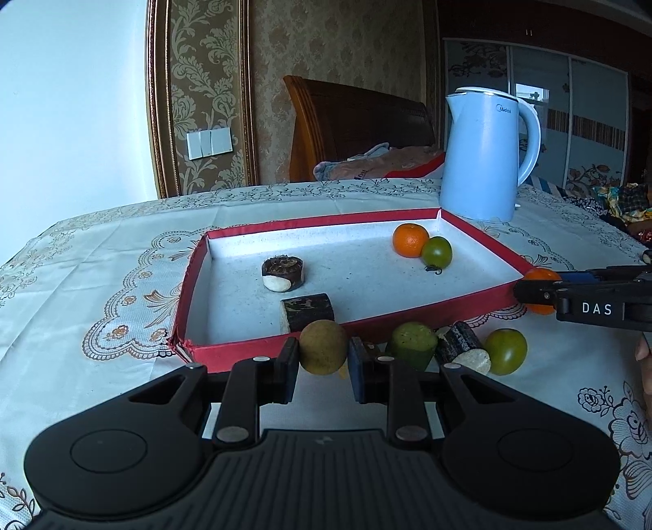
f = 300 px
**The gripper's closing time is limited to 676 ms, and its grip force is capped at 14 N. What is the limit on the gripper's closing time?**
676 ms

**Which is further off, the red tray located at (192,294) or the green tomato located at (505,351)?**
The red tray

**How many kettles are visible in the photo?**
One kettle

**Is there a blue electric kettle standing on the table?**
Yes, a blue electric kettle is standing on the table.

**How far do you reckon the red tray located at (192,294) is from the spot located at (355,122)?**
About 1487mm

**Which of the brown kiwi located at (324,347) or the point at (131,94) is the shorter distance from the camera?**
The brown kiwi located at (324,347)

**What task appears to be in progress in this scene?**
Sorting or moving produce with grippers

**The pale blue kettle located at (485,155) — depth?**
About 434mm

